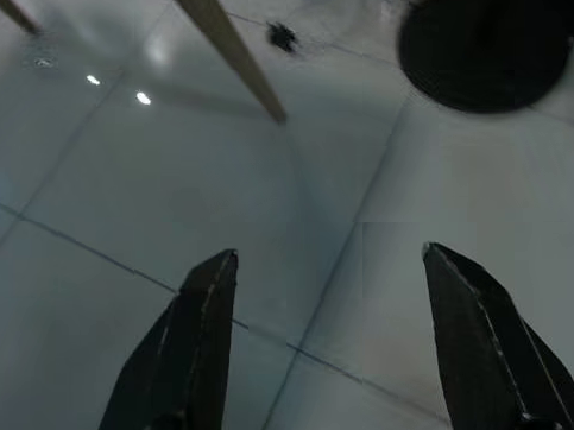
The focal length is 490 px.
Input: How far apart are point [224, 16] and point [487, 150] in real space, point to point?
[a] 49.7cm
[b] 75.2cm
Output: [a]
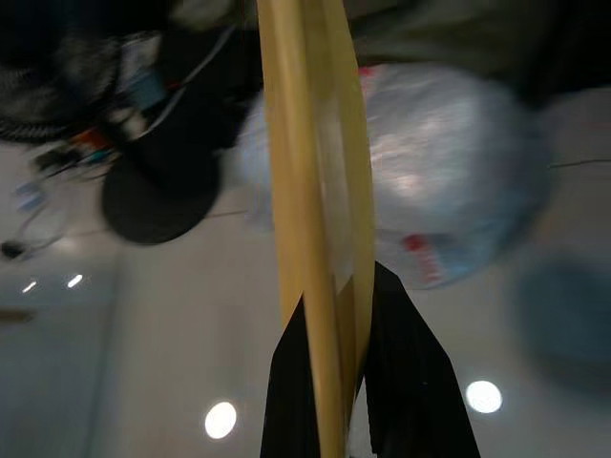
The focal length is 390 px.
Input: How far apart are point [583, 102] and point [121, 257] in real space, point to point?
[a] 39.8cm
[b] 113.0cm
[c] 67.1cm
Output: [b]
